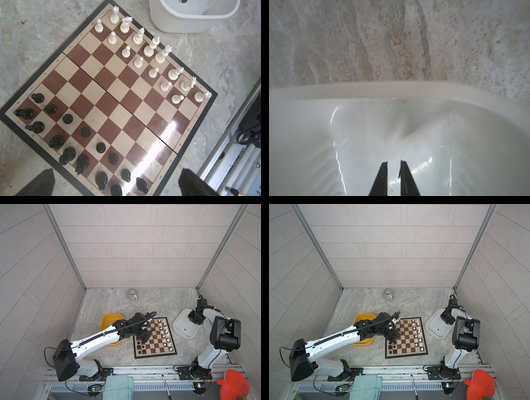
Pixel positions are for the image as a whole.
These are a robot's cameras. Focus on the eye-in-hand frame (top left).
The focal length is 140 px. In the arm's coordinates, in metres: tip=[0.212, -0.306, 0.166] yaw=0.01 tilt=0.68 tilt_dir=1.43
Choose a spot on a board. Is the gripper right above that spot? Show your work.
Board: at (101, 98)
Spot straight below the gripper: (105, 148)
Offset right in the image ≈ -0.007 m
Offset up in the image ≈ 0.079 m
Image right, in the arm's axes = (cos(yaw), sin(yaw)) = (cos(0.01), sin(0.01)) = (1.000, 0.010)
Image up, in the arm's axes = (-sin(yaw), cos(yaw)) = (-0.010, 1.000)
Move = offset right * image right + offset up * image up = -0.007 * (1.000, 0.010) + 0.079 * (-0.010, 1.000) = (-0.008, 0.079) m
Goal = tip + move = (0.212, -0.306) + (-0.008, 0.079) = (0.204, -0.227) m
Length of the move = sqrt((-0.008)^2 + 0.079^2) = 0.079 m
Lined up (within 0.02 m)? 0.079 >= 0.02, so no
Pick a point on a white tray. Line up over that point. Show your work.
White tray: at (178, 24)
Spot straight below the gripper: (105, 148)
Offset right in the image ≈ 0.133 m
Offset up in the image ≈ 0.210 m
Image right, in the arm's axes = (cos(yaw), sin(yaw)) = (cos(0.01), sin(0.01)) = (1.000, 0.010)
Image up, in the arm's axes = (-sin(yaw), cos(yaw)) = (-0.010, 1.000)
Move = offset right * image right + offset up * image up = 0.133 * (1.000, 0.010) + 0.210 * (-0.010, 1.000) = (0.131, 0.211) m
Goal = tip + move = (0.212, -0.306) + (0.131, 0.211) = (0.343, -0.095) m
Length of the move = sqrt(0.131^2 + 0.211^2) = 0.248 m
Lined up before the move (within 0.02 m)? 0.248 >= 0.02, so no
